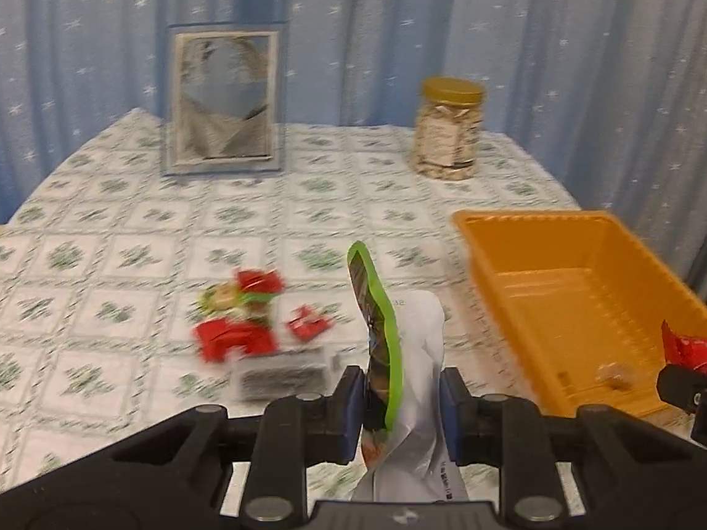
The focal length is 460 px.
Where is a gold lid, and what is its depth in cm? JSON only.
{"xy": [453, 91], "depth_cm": 62.4}
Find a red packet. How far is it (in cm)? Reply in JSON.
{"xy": [706, 357], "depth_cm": 18.4}
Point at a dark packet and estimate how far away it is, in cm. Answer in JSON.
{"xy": [284, 378], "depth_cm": 32.1}
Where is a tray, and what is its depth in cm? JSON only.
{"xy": [546, 240], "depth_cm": 49.7}
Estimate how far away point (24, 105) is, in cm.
67.7
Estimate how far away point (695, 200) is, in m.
1.17
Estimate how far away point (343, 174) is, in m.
0.66
